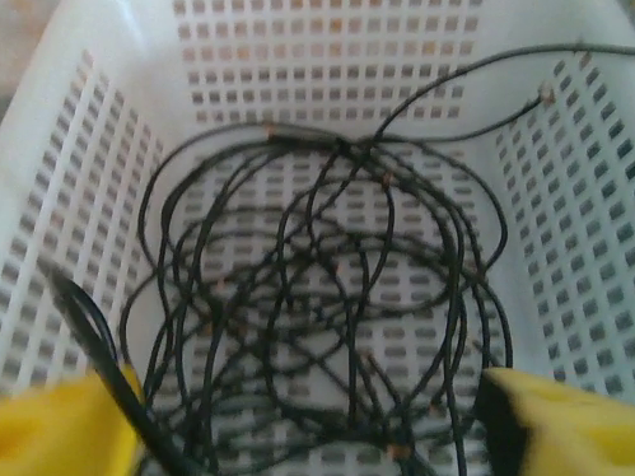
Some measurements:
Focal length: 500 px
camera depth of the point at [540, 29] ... 24.9 cm.
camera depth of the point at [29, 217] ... 18.9 cm.
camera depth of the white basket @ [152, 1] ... 25.1 cm.
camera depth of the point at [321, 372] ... 24.0 cm.
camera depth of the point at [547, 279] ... 24.0 cm.
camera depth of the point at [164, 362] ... 23.6 cm.
